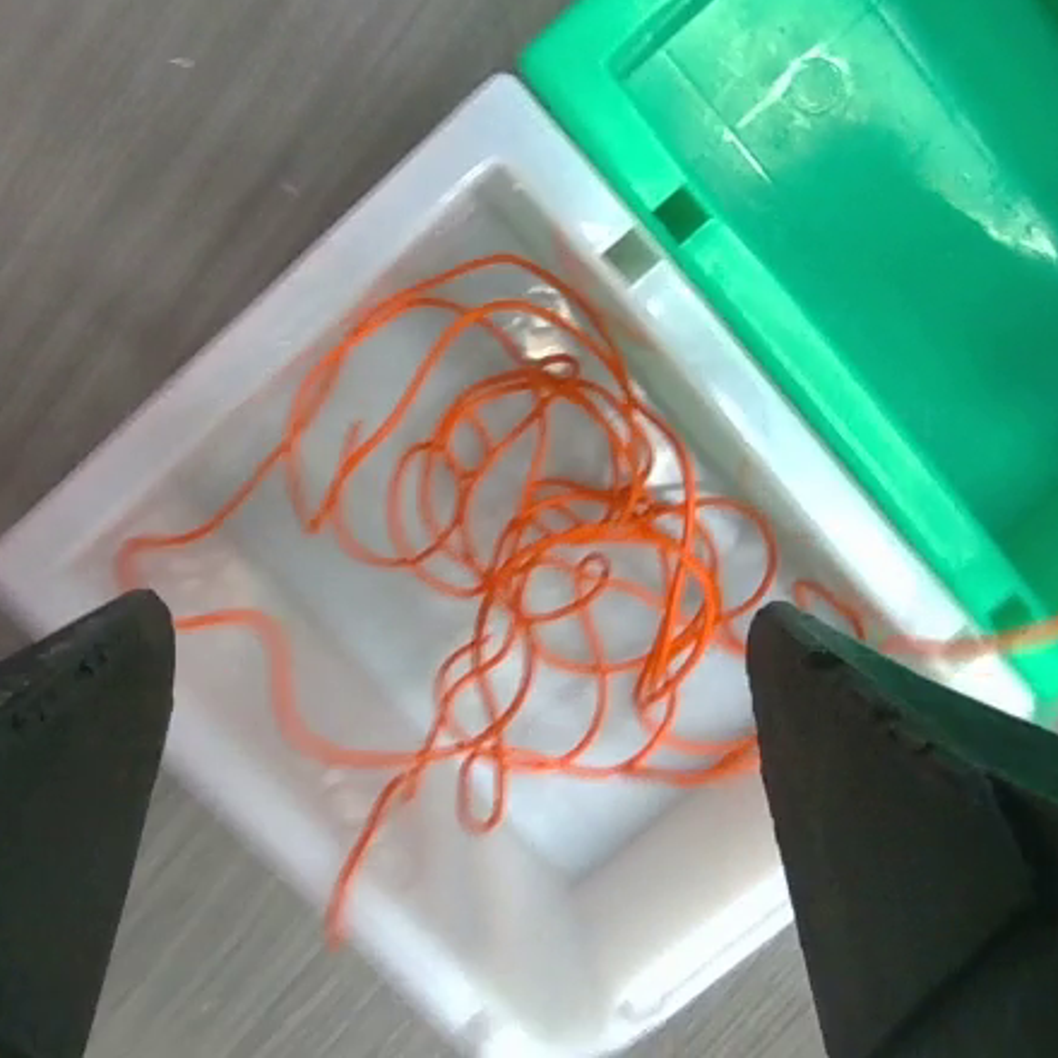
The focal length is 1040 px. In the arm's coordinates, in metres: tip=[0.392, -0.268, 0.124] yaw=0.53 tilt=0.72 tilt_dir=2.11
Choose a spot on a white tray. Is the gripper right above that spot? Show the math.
White tray: at (554, 926)
Going straight down, the gripper lands at: (464, 500)
Gap right in the picture ≈ 0.021 m
Gap up in the picture ≈ -0.095 m
Picture right, in the arm's axes = (cos(yaw), sin(yaw)) = (cos(0.53), sin(0.53)) = (0.863, 0.506)
Picture up, in the arm's axes = (-sin(yaw), cos(yaw)) = (-0.506, 0.863)
Move = gap right × picture right + gap up × picture up = 0.021 × (0.863, 0.506) + (-0.095) × (-0.506, 0.863) = (0.066, -0.071) m
Goal = tip + move = (0.392, -0.268) + (0.066, -0.071) = (0.458, -0.339) m
Length of the move = √(0.066² + (-0.071)²) = 0.097 m
Lined up (within 0.02 m)? 0.097 ≥ 0.02, so no
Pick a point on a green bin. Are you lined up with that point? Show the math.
Green bin: at (1049, 155)
Going straight down, the gripper lands at: (464, 500)
Gap right in the picture ≈ 0.133 m
Gap up in the picture ≈ 0.081 m
Picture right, in the arm's axes = (cos(yaw), sin(yaw)) = (cos(0.53), sin(0.53)) = (0.863, 0.506)
Picture up, in the arm's axes = (-sin(yaw), cos(yaw)) = (-0.506, 0.863)
Move = gap right × picture right + gap up × picture up = 0.133 × (0.863, 0.506) + 0.081 × (-0.506, 0.863) = (0.074, 0.137) m
Goal = tip + move = (0.392, -0.268) + (0.074, 0.137) = (0.466, -0.131) m
Length of the move = √(0.074² + 0.137²) = 0.156 m
Lined up (within 0.02 m)? 0.156 ≥ 0.02, so no
